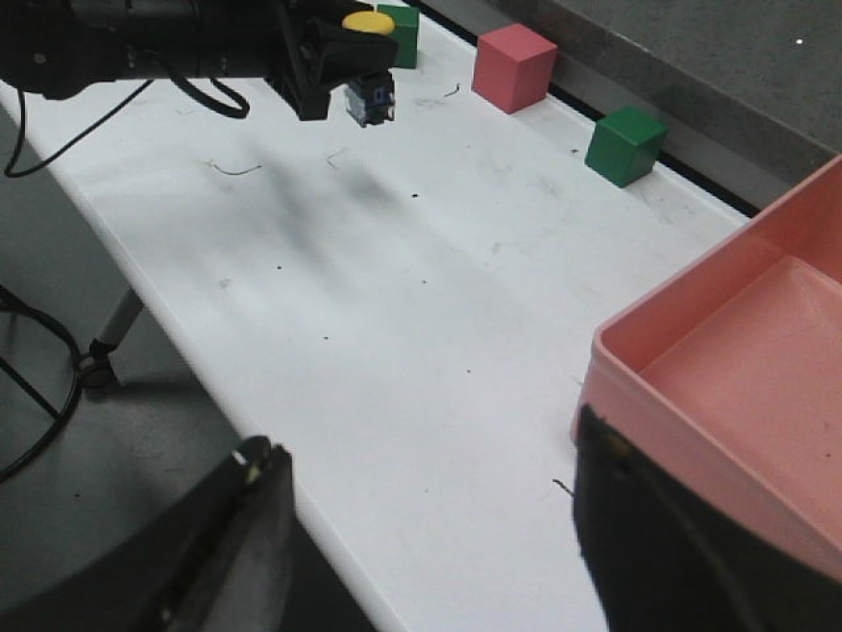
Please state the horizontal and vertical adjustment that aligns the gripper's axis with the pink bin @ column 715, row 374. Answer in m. right 0.214m, then down 0.148m
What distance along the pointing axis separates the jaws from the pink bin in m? 0.334m
